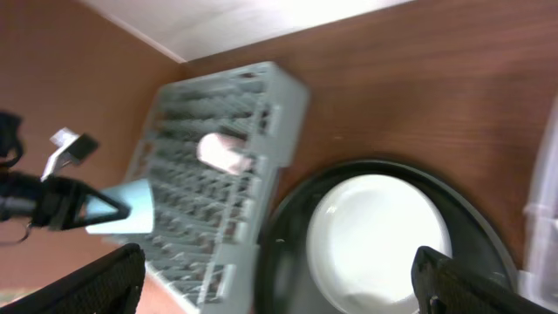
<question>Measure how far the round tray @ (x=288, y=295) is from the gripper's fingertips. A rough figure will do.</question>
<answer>Looks like 0.40m.</answer>
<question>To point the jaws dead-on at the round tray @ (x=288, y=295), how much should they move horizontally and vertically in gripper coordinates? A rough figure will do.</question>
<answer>You'd move 0.02m to the right and 0.32m down.</answer>
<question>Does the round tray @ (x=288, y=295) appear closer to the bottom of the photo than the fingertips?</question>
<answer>Yes.</answer>
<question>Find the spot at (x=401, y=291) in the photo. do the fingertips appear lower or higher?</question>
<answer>The fingertips are higher in the photo.</answer>
